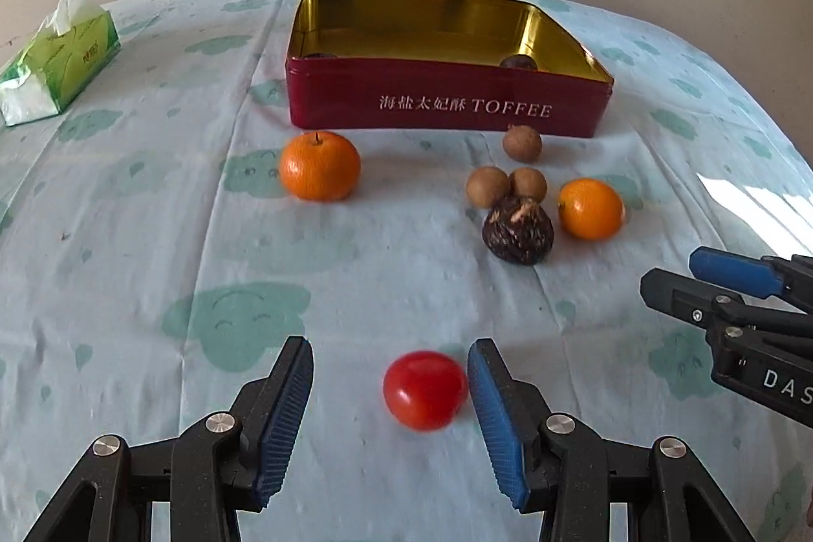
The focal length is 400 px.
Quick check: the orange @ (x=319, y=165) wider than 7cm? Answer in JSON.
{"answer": false}

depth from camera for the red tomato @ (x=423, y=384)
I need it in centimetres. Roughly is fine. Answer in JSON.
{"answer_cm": 13}

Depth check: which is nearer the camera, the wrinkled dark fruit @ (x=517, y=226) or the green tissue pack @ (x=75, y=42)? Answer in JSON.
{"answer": "wrinkled dark fruit"}

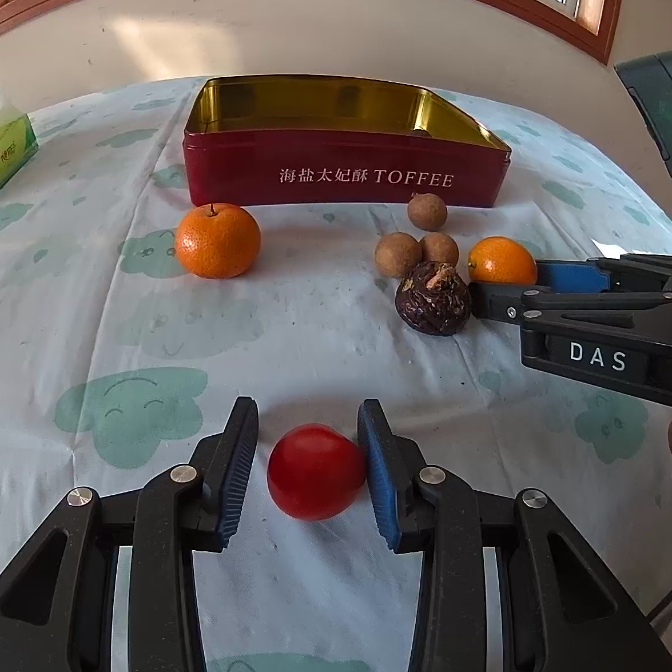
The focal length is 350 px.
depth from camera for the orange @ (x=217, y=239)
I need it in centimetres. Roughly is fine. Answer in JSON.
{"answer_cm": 15}

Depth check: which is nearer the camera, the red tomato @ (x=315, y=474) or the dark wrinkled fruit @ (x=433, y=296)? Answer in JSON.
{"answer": "red tomato"}

